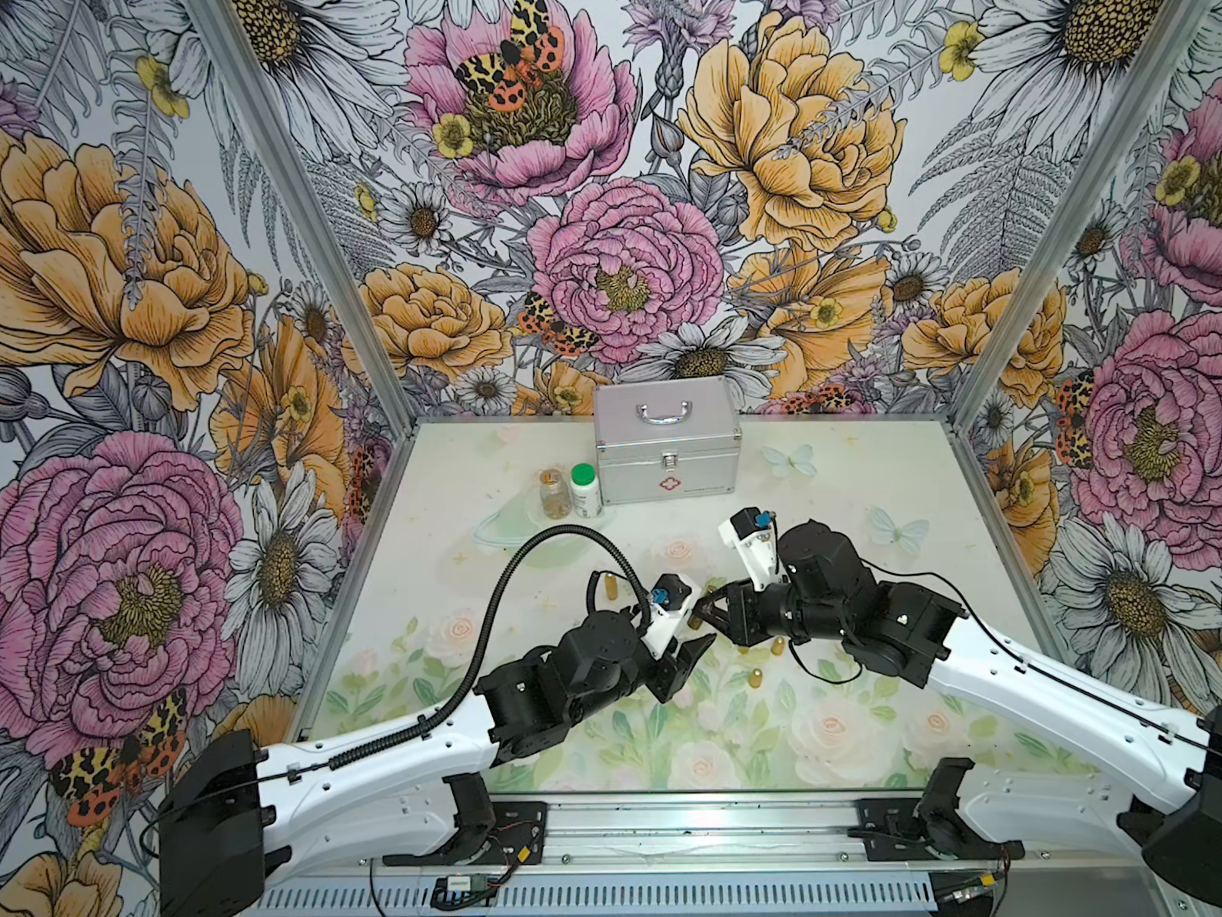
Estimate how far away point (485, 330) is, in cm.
111.1
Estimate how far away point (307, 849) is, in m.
0.492
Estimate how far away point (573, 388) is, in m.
1.222
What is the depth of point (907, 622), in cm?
52.5
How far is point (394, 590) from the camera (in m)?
0.986
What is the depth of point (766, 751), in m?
0.821
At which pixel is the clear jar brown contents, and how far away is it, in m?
(555, 498), 1.055 m
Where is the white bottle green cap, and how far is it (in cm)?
(584, 477), 101.7 cm
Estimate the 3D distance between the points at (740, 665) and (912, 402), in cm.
71.6
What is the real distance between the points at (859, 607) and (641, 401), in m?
0.584
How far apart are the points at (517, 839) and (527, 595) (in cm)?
35.6
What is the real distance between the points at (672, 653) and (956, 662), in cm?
29.8
